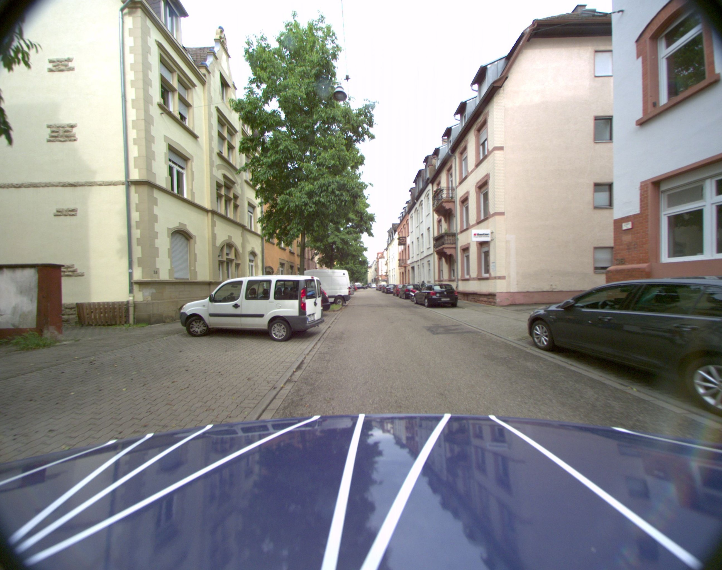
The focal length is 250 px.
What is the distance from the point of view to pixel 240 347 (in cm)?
676

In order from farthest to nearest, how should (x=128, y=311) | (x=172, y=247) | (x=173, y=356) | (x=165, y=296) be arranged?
(x=172, y=247)
(x=165, y=296)
(x=128, y=311)
(x=173, y=356)

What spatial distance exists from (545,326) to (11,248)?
56.6 feet

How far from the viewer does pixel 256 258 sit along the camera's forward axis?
62.5ft

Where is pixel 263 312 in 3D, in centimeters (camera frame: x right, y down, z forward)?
(-263, 66, 678)

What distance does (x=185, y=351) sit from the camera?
6.28 meters

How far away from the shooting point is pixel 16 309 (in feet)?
20.7

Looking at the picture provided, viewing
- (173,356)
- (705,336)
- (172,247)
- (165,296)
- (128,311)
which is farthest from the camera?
(172,247)

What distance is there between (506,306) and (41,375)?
15.9 metres

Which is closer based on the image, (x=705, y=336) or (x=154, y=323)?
(x=705, y=336)

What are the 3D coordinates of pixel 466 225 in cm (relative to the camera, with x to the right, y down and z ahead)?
(728, -434, 1776)

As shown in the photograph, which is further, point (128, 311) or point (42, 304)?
point (128, 311)

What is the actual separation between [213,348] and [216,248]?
8.63 metres

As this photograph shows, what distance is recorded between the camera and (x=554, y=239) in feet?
43.1

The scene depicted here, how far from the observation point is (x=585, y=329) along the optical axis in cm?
409

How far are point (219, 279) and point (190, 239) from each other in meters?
3.00

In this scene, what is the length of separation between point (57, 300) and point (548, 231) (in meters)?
18.9

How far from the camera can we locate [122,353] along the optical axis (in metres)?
6.10

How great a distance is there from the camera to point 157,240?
9887 millimetres

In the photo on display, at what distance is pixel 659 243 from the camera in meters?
6.05

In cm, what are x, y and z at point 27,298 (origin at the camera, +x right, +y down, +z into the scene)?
(-833, 27, 631)

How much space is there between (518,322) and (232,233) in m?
15.3

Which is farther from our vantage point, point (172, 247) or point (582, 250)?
point (582, 250)
